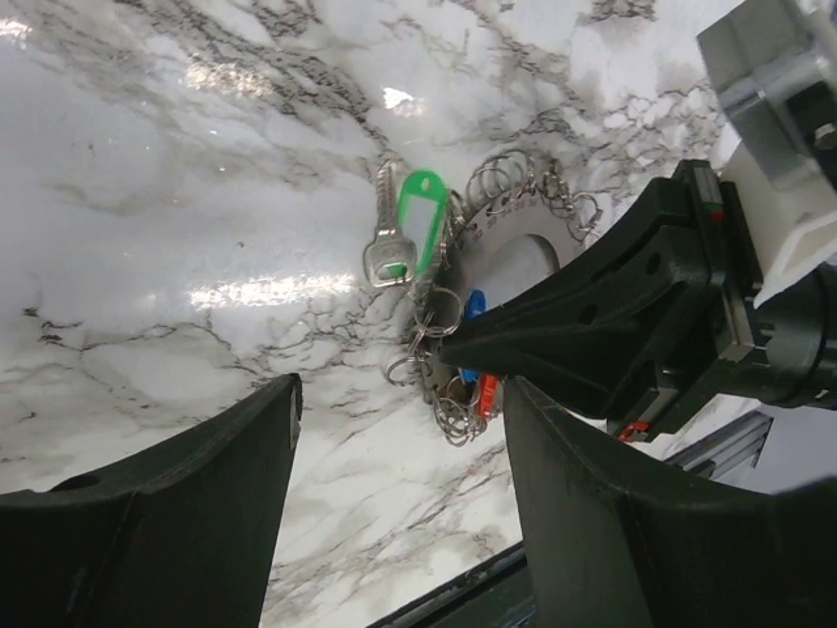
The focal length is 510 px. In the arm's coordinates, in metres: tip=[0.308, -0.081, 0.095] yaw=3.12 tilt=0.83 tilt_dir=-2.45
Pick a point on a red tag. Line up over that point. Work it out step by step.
Red tag: at (487, 398)
Where the gripper would land: (280, 311)
Offset right in the picture ≈ 0.109 m
Offset up in the picture ≈ -0.074 m
Picture right, in the arm's axes = (cos(yaw), sin(yaw)) = (cos(3.12), sin(3.12)) = (-1.000, 0.022)
Picture up, in the arm's axes = (-sin(yaw), cos(yaw)) = (-0.022, -1.000)
Move = offset right × picture right + offset up × picture up = 0.109 × (-1.000, 0.022) + (-0.074) × (-0.022, -1.000) = (-0.107, 0.076) m
Target = tip + move = (0.308, -0.081) + (-0.107, 0.076) = (0.201, -0.005) m
Length of the move = √((-0.107)² + 0.076²) = 0.131 m
Already lined up (within 0.02 m)? 0.131 ≥ 0.02, so no
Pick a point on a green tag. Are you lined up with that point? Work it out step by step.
Green tag: at (423, 202)
Where the gripper would land: (280, 311)
Offset right in the picture ≈ 0.071 m
Offset up in the picture ≈ 0.037 m
Picture right, in the arm's axes = (cos(yaw), sin(yaw)) = (cos(3.12), sin(3.12)) = (-1.000, 0.022)
Picture up, in the arm's axes = (-sin(yaw), cos(yaw)) = (-0.022, -1.000)
Move = offset right × picture right + offset up × picture up = 0.071 × (-1.000, 0.022) + 0.037 × (-0.022, -1.000) = (-0.072, -0.035) m
Target = tip + move = (0.308, -0.081) + (-0.072, -0.035) = (0.236, -0.116) m
Length of the move = √((-0.072)² + (-0.035)²) = 0.080 m
Lined up (within 0.02 m)? 0.080 ≥ 0.02, so no
